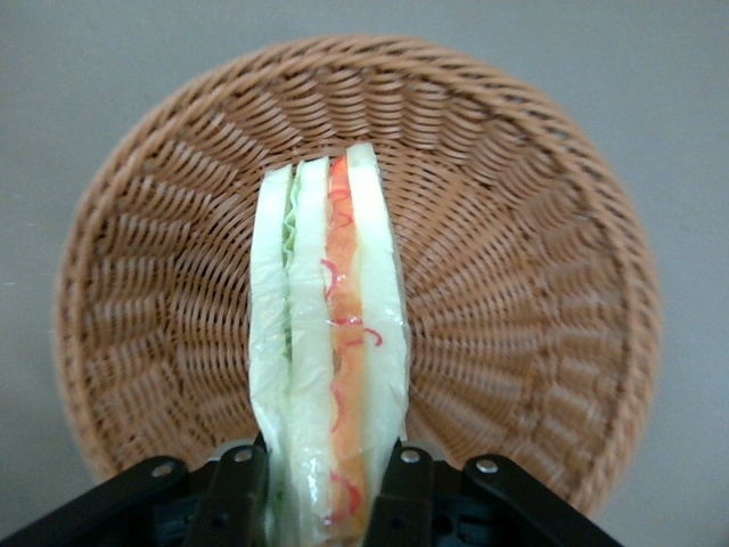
Comparing the point at (582, 33) with the sandwich at (330, 342), the object at greater depth is the point at (582, 33).
Of the basket at (513, 262) and the point at (262, 104), nearest the camera position is the point at (262, 104).
Looking through the camera, the point at (119, 443) is about 23.1 cm away.
The range from the camera to the point at (265, 303) is 15.0 cm.
Between the basket at (513, 262) and the sandwich at (330, 342), the distance is 14.4 cm.
Along the camera's viewing axis, the point at (111, 294) is 22.6 cm out.
Along the camera's viewing axis, the point at (648, 133) is 25.2 cm out.
